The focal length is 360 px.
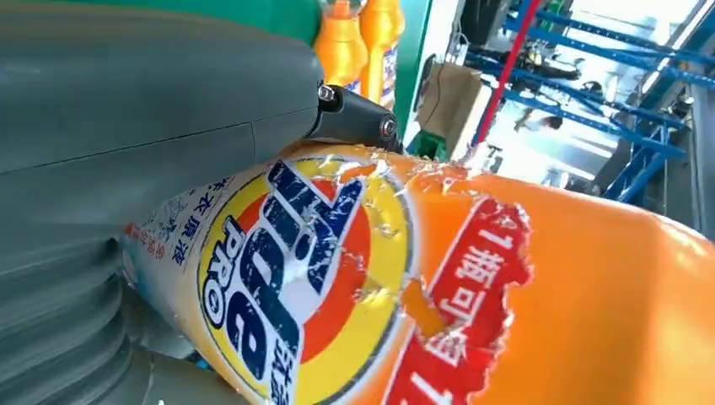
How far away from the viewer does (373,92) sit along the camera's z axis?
23.71 inches

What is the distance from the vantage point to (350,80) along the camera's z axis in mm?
503

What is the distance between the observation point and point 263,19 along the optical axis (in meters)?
0.395
